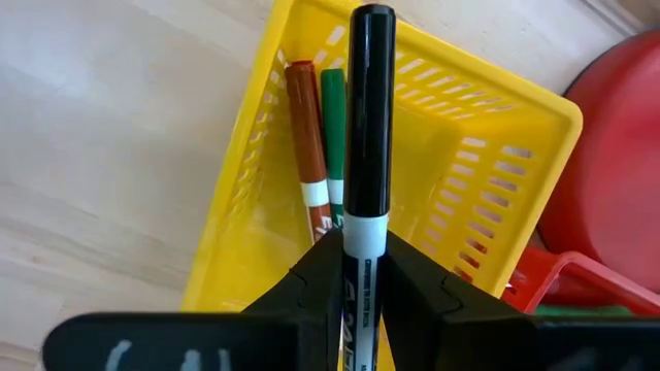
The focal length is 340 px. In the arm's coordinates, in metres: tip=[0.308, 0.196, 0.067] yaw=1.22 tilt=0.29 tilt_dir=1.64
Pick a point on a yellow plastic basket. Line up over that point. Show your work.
Yellow plastic basket: at (485, 155)
Spot straight below the gripper: (332, 211)
Gap right in the image ≈ 0.070 m
Gap up in the image ≈ 0.024 m
Image right, in the arm's axes = (cos(yaw), sin(yaw)) = (cos(1.22), sin(1.22)) = (0.344, 0.939)
Image up, in the arm's axes = (-sin(yaw), cos(yaw)) = (-0.939, 0.344)
Move = gap right × image right + gap up × image up = 0.070 × (0.344, 0.939) + 0.024 × (-0.939, 0.344) = (0.002, 0.074) m
Target = tip + move = (0.308, 0.196) + (0.002, 0.074) = (0.310, 0.270) m
Distance to move = √(0.002² + 0.074²) = 0.074 m
Already lined up (within 0.02 m)? 0.074 ≥ 0.02, so no
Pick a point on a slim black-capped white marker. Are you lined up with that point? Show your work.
Slim black-capped white marker: at (368, 134)
Spot straight below the gripper: (332, 211)
Gap right in the image ≈ -0.010 m, ignoring height (the point only appears right of the landing spot because of the viewpoint)
Gap up in the image ≈ 0.039 m
Image right, in the arm's axes = (cos(yaw), sin(yaw)) = (cos(1.22), sin(1.22)) = (0.344, 0.939)
Image up, in the arm's axes = (-sin(yaw), cos(yaw)) = (-0.939, 0.344)
Move = gap right × image right + gap up × image up = -0.010 × (0.344, 0.939) + 0.039 × (-0.939, 0.344) = (-0.040, 0.004) m
Target = tip + move = (0.308, 0.196) + (-0.040, 0.004) = (0.268, 0.200) m
Distance to move = √((-0.040)² + 0.004²) = 0.040 m
Lined up (within 0.02 m)? 0.040 ≥ 0.02, so no
